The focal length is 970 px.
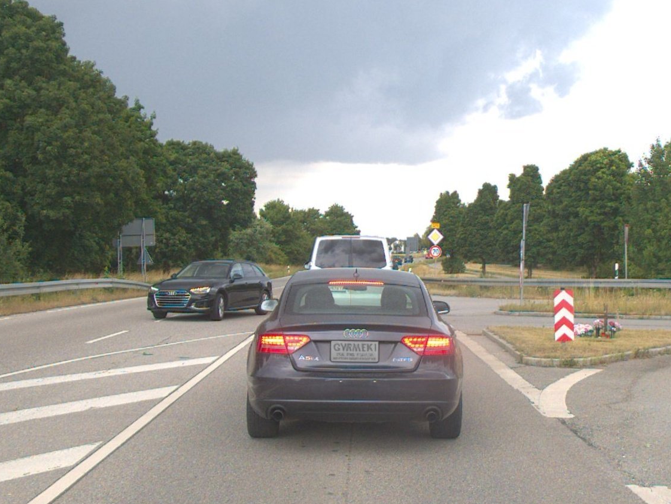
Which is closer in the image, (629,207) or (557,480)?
(557,480)

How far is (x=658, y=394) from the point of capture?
1085cm

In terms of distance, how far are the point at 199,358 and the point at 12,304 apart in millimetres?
13836

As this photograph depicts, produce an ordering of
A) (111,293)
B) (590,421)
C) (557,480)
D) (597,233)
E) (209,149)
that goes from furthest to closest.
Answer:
(209,149)
(597,233)
(111,293)
(590,421)
(557,480)

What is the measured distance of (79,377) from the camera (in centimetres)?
1220

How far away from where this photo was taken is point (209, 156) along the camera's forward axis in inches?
2960

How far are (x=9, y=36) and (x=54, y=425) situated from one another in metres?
35.0

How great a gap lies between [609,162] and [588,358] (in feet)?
186

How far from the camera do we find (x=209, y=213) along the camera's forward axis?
244 ft

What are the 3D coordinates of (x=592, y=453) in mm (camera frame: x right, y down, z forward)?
(2008, 1499, 7454)

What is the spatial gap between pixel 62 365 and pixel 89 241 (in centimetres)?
3714

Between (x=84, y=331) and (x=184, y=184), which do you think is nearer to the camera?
(x=84, y=331)

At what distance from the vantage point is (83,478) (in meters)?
6.76

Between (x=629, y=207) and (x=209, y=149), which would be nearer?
(x=629, y=207)

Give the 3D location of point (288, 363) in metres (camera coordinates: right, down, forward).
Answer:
(-0.36, 0.81, 7.40)

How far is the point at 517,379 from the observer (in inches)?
484

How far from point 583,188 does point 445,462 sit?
6261 centimetres

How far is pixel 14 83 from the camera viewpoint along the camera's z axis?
40510 mm

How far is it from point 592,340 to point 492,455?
10149 millimetres

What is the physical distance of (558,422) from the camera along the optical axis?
354 inches

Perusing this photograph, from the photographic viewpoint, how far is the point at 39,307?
27.3 metres

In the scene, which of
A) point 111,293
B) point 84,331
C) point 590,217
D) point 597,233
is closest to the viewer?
point 84,331

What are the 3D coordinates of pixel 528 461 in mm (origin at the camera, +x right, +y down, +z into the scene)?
(1466, 1514, 7264)
